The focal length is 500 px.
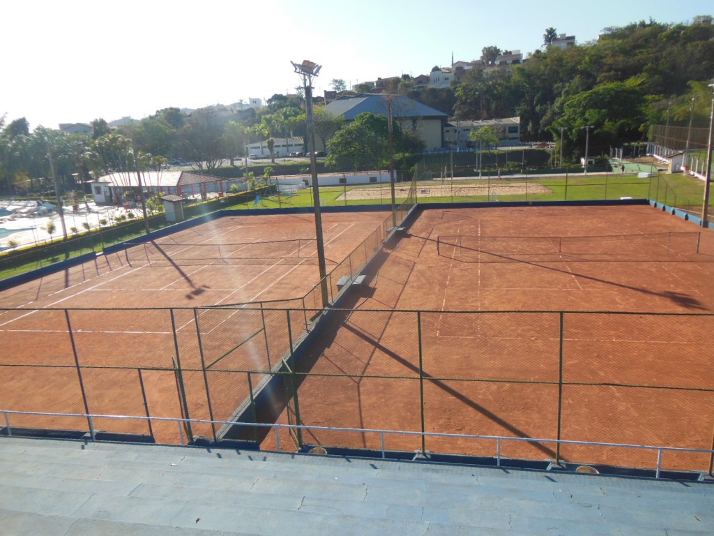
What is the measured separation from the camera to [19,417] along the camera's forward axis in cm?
1402

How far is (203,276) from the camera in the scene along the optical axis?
90.2 ft

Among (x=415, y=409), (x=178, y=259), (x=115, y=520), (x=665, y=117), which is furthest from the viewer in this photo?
(x=665, y=117)

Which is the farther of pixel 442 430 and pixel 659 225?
pixel 659 225

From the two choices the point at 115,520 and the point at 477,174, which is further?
the point at 477,174

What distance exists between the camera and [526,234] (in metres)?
33.4

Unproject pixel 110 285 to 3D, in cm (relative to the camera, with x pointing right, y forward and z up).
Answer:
(-1337, 2697, -96)

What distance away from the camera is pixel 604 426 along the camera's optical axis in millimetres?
11633

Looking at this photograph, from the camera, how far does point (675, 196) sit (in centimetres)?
4078

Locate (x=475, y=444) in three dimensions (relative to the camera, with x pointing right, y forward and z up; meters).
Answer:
(2.77, 11.66, -4.15)

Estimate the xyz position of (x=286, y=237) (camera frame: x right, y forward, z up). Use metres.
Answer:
(-5.31, 37.69, 2.30)

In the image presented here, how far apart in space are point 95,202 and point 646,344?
70509 millimetres

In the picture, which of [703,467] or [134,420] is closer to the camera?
[703,467]

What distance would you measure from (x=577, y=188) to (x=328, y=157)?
35862mm

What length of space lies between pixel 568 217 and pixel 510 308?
2260 cm

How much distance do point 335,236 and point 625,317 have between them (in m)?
22.7

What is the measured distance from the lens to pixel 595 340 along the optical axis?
16188 millimetres

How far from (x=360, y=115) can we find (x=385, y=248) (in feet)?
164

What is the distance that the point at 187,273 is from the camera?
28219 millimetres

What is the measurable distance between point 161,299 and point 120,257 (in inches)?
514

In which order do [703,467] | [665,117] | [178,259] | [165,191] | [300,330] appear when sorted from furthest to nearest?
[665,117] → [165,191] → [178,259] → [300,330] → [703,467]

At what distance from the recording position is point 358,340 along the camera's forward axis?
17172mm

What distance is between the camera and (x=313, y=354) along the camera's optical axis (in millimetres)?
16203
